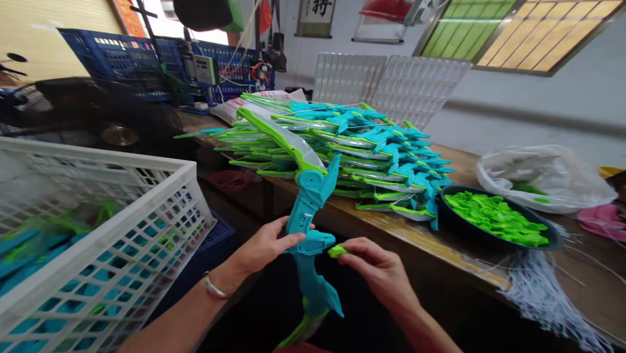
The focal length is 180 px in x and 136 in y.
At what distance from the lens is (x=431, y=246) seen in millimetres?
514

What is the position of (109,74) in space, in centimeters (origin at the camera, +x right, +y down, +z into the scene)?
(-113.2, -75.2, 91.5)

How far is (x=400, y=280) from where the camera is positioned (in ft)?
0.852

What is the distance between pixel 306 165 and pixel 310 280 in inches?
11.24

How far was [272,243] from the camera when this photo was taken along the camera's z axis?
0.878 feet

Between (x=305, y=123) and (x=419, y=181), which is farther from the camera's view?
(x=419, y=181)

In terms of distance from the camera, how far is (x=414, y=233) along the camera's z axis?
1.808 feet

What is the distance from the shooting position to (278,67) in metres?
1.385

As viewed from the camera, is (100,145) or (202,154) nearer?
(100,145)

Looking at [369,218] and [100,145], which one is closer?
[369,218]

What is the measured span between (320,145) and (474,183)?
2.867ft

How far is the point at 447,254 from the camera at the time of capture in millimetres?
497

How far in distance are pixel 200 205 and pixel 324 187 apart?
1.800 ft

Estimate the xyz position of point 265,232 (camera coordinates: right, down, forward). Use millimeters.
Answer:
(-79, 120, 285)

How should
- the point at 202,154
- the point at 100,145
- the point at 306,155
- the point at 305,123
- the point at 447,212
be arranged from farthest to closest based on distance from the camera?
the point at 202,154 → the point at 100,145 → the point at 447,212 → the point at 305,123 → the point at 306,155

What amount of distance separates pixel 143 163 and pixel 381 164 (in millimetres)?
719

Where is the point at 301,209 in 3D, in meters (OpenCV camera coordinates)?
(-0.021, 0.074, 0.301)

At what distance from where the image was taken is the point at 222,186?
1.471m

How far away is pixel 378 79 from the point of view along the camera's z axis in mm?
922

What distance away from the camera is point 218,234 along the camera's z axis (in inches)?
28.72

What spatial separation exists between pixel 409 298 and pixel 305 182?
0.257 m

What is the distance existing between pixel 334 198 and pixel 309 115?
373 mm

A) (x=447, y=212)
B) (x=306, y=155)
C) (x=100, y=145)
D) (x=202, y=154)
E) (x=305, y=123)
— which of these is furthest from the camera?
(x=202, y=154)
